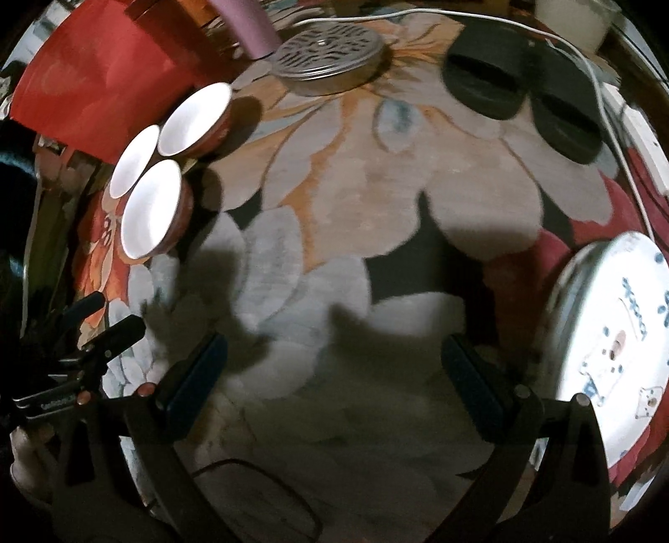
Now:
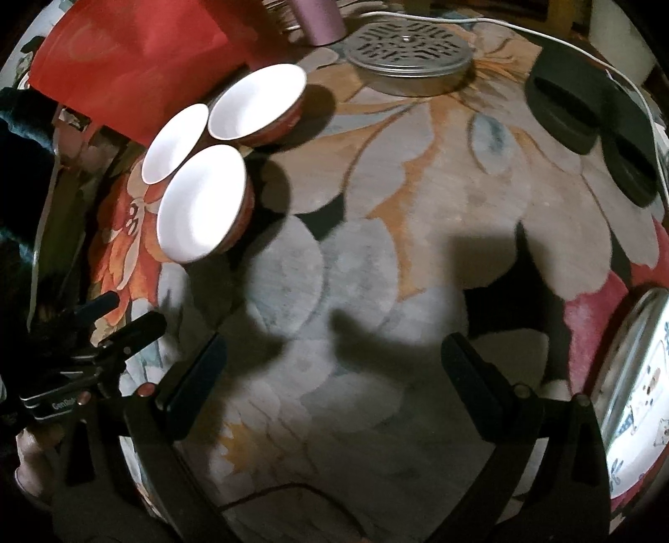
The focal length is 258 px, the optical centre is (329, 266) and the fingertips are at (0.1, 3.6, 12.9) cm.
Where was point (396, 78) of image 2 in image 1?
[309, 81]
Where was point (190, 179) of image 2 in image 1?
[144, 191]
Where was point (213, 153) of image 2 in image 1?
[159, 167]
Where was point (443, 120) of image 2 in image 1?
[352, 111]
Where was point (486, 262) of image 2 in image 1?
[386, 232]
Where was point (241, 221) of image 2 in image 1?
[180, 220]
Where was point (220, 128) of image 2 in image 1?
[167, 146]
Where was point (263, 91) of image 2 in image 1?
[202, 109]
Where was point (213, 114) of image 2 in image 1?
[162, 133]
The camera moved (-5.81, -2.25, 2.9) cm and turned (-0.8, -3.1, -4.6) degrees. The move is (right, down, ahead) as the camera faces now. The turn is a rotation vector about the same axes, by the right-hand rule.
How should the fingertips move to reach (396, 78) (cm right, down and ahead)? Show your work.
Same point in image 1: (309, 81)
Lens distortion: too large to triangulate
Depth by eye ≈ 19.0 cm
Right of the camera ≈ 6.3 cm
Down from the camera ≈ -17.8 cm
Offset = (right, down, depth) - fingertips = (6.3, -17.8, 19.0) - (0.1, 3.6, 12.9) = (6.2, -21.4, 6.1) cm
Would closing now pinch that exact spot? no
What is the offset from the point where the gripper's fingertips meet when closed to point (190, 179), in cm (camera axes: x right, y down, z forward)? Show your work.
Same point in image 1: (144, 191)
Lens distortion: too large to triangulate
Depth by eye ≈ 21.9 cm
Right of the camera ≈ -13.8 cm
Down from the camera ≈ -8.7 cm
Offset = (right, down, depth) - fingertips = (-13.8, -8.7, 21.9) - (0.1, 3.6, 12.9) = (-13.9, -12.3, 9.0) cm
Would closing now pinch that exact spot? no
